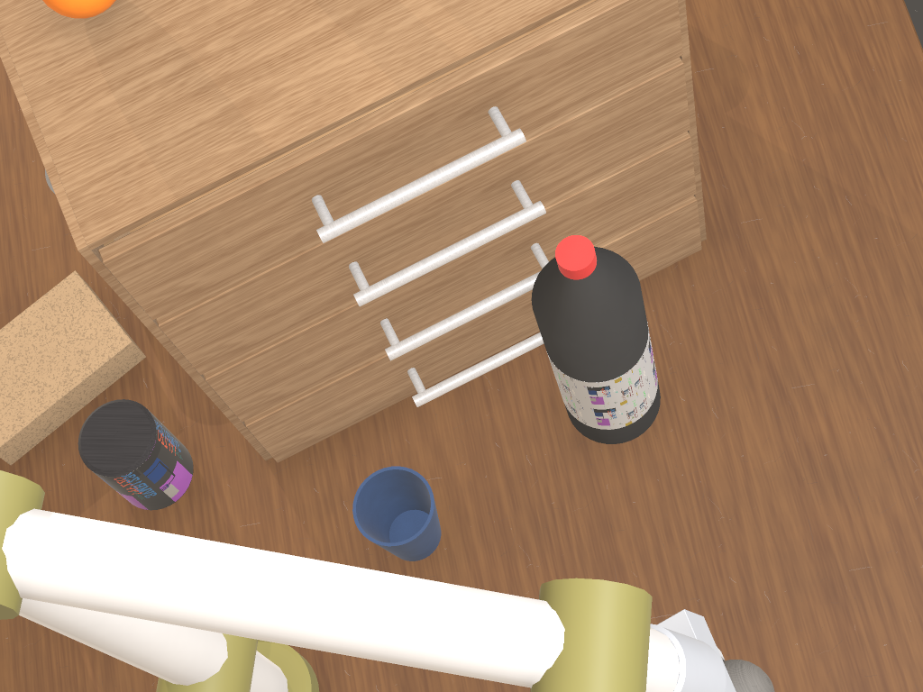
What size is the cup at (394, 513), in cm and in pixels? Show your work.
Physical size ≈ 8.6 cm
Edges: (384, 467), (405, 560)
Apparent size = √((405 - 384)² + (560 - 467)²) = 95 px
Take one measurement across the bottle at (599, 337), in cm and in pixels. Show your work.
Physical size ≈ 8.5 cm
Edges: (548, 355), (646, 322)
Apparent size = √((646 - 548)² + (355 - 322)²) = 103 px
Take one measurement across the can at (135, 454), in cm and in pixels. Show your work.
Physical size ≈ 7.1 cm
Edges: (108, 483), (164, 426)
Apparent size = √((164 - 108)² + (483 - 426)²) = 80 px
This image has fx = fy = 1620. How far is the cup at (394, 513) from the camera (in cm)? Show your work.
Depth = focal length · physical size / apparent size = 1620 · 8.6 / 95 = 146.7 cm
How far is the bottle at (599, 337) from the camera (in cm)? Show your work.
Depth = focal length · physical size / apparent size = 1620 · 8.5 / 103 = 133.7 cm
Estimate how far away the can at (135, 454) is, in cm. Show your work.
Depth = focal length · physical size / apparent size = 1620 · 7.1 / 80 = 143.8 cm
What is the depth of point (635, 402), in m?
1.410
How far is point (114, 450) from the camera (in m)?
1.449
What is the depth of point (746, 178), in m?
1.565
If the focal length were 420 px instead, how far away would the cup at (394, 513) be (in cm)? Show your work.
Depth = focal length · physical size / apparent size = 420 · 8.6 / 95 = 38.0 cm
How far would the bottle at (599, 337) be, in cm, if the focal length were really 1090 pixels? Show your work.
Depth = focal length · physical size / apparent size = 1090 · 8.5 / 103 = 90.0 cm
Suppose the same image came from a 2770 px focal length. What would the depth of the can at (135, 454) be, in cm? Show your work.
Depth = focal length · physical size / apparent size = 2770 · 7.1 / 80 = 245.8 cm
